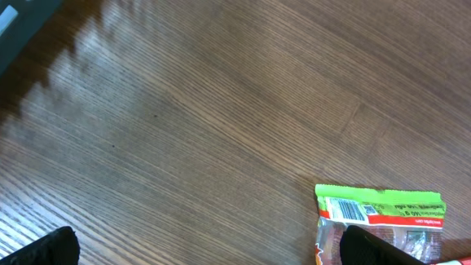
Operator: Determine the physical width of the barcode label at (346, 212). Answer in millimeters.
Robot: 20 mm
